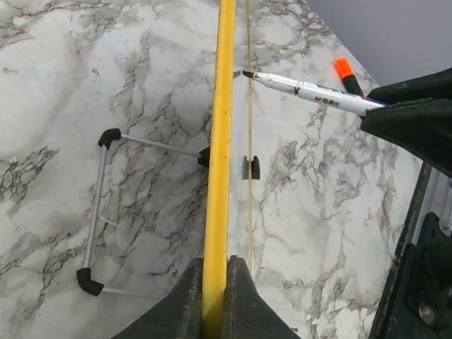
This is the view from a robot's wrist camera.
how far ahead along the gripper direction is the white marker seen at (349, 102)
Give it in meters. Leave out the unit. 0.129
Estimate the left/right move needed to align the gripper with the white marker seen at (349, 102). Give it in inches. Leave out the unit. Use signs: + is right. +2.9
